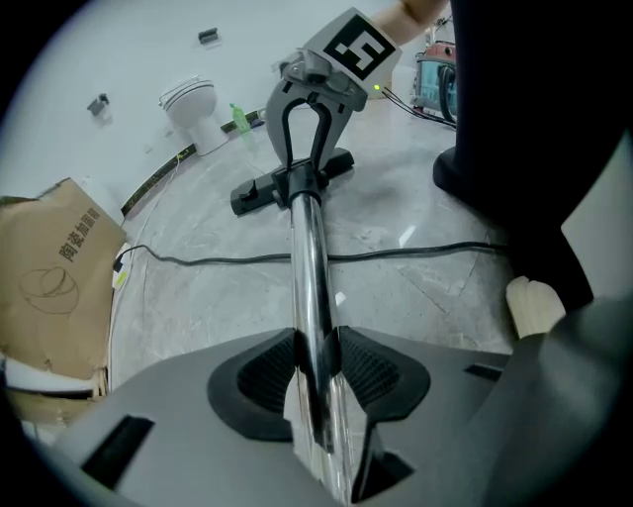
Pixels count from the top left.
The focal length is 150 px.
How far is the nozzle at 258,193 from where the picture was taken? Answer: 25 centimetres or so.
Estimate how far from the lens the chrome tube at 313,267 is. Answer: Approximately 12 centimetres.
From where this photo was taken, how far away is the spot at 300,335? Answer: The camera is 10 centimetres from the spot at 300,335.
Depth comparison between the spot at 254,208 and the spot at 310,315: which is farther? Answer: The spot at 254,208 lies farther out.
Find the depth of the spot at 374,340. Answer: The spot at 374,340 sits about 8 centimetres away.
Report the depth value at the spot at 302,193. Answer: Around 16 centimetres.
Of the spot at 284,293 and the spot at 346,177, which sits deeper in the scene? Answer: That would be the spot at 346,177.
